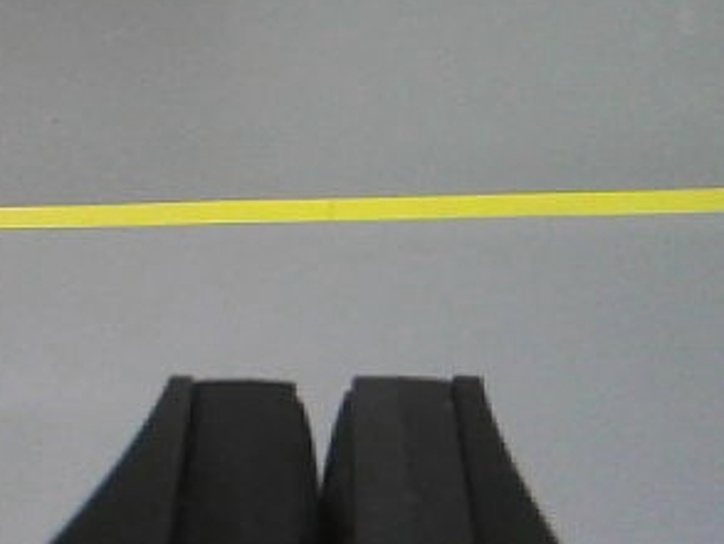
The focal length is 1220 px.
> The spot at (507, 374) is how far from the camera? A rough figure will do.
Measured from the camera, the spot at (507, 374) is 1.41 metres away.
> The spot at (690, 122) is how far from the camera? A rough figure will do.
Measured from the camera, the spot at (690, 122) is 1.84 metres away.
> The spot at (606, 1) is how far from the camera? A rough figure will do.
Measured from the camera, the spot at (606, 1) is 2.18 metres away.
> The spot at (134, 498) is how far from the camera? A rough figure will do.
Measured from the camera, the spot at (134, 498) is 0.11 metres away.
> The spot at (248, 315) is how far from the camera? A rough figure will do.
Measured from the camera, the spot at (248, 315) is 1.52 metres away.
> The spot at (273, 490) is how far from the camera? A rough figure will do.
Measured from the camera, the spot at (273, 490) is 0.12 metres away.
